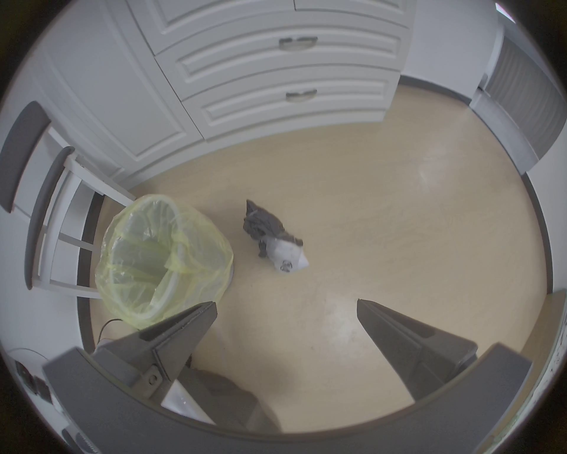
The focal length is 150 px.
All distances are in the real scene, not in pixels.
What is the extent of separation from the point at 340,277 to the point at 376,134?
0.612m

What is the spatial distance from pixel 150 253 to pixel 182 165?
0.503 meters

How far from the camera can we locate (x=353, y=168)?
0.486 meters

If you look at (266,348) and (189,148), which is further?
(189,148)

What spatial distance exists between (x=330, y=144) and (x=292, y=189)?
25.7 centimetres

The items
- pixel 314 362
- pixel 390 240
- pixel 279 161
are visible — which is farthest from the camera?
pixel 279 161

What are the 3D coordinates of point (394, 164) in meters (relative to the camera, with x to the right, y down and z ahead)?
(0.421, -0.235, 0.475)

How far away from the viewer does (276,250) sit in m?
0.352

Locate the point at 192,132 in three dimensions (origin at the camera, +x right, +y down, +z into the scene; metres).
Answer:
(-0.353, -0.368, 0.480)

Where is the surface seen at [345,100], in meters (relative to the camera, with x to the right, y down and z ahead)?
(0.238, -0.486, 0.459)

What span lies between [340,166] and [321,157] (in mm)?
76

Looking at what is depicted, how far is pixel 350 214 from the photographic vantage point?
431 mm

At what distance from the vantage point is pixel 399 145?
0.506 metres

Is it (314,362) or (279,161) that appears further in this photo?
(279,161)

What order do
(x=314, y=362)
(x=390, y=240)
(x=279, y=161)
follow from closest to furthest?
(x=314, y=362), (x=390, y=240), (x=279, y=161)

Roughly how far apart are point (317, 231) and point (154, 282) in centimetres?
44.1

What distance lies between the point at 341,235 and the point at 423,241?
0.274 meters

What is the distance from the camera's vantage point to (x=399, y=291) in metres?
0.340

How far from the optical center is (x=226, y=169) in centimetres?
55.4

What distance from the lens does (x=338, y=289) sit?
36.7cm

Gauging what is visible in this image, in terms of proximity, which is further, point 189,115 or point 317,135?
point 317,135

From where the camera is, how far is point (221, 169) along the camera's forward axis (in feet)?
1.828

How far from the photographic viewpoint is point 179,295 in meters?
0.177
